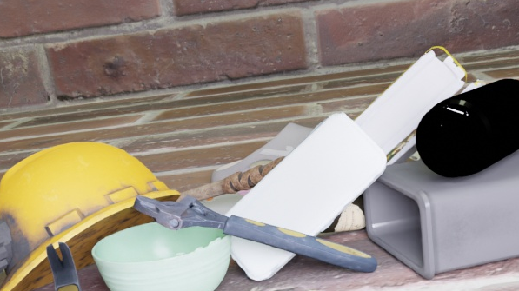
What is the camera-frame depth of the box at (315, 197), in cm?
95.1
